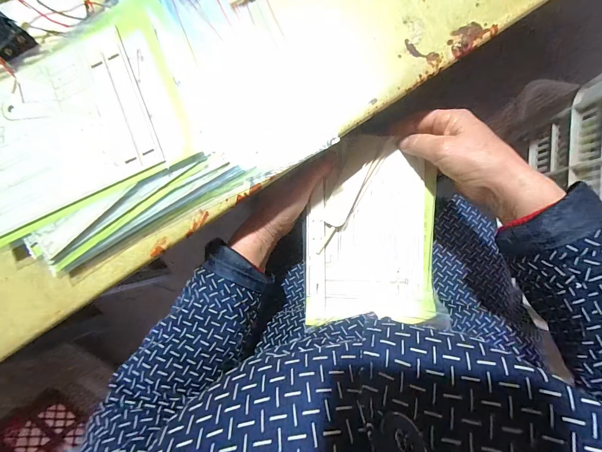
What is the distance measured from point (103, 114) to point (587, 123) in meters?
0.605

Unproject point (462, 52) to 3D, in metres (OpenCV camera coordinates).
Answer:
(0.137, -0.147, 0.263)

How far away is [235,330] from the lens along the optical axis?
31.3cm

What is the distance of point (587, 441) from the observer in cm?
14.4

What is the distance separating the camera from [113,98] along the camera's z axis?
0.262 metres

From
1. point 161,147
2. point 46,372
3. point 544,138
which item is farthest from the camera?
point 46,372

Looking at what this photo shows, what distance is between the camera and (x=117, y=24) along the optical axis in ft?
0.878

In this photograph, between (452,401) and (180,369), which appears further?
(180,369)

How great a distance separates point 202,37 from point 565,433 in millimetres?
354

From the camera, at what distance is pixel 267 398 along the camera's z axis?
0.170 m

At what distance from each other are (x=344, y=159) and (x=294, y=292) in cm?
19.4

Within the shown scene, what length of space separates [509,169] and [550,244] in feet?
0.222

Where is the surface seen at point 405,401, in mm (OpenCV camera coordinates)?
(55, 92, 162)

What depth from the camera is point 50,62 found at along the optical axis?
0.893 ft

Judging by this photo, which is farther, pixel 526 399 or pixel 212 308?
pixel 212 308

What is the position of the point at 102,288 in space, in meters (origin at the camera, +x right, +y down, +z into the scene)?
(-0.183, 0.058, 0.286)

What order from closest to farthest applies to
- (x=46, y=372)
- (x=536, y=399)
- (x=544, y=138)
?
(x=536, y=399) → (x=544, y=138) → (x=46, y=372)

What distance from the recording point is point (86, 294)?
28.8cm

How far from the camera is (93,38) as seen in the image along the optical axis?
0.890ft

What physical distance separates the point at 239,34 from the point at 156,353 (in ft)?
0.990

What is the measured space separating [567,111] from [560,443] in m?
0.503

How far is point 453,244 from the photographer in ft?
1.367

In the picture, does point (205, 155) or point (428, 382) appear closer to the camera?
point (428, 382)
